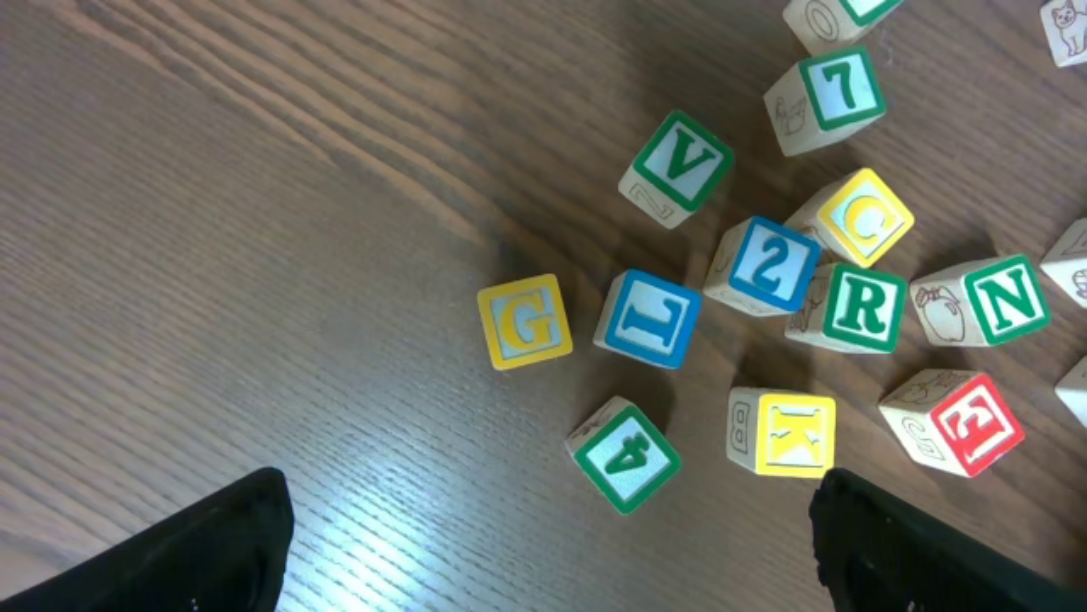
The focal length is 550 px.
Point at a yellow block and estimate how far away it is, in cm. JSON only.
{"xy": [527, 328], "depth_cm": 20.1}
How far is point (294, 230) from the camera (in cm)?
22.8
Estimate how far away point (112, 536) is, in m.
0.216
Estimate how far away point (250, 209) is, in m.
0.228
